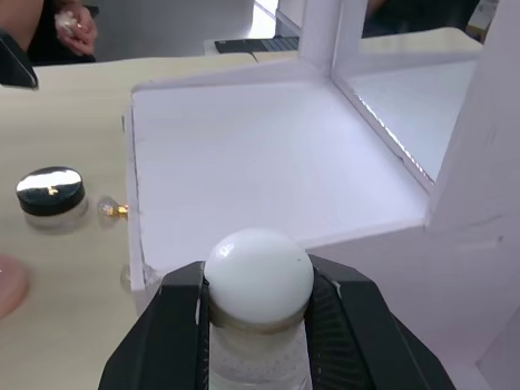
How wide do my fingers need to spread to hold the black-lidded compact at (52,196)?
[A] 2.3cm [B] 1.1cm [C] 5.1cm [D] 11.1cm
C
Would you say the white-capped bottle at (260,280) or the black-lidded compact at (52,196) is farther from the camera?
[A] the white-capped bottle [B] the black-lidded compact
B
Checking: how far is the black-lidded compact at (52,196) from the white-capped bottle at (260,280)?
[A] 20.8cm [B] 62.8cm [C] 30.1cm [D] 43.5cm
C
